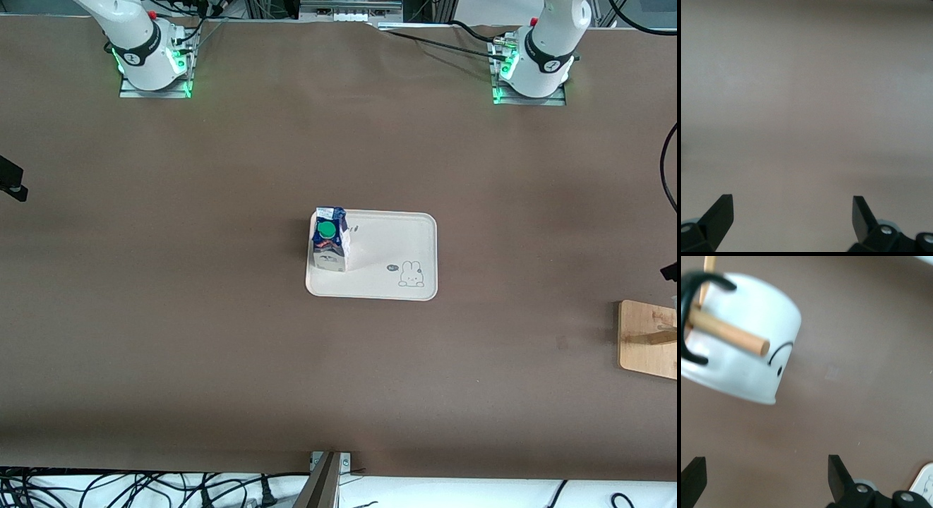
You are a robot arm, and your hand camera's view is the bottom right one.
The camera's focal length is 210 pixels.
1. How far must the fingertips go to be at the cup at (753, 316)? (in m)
0.112 m.
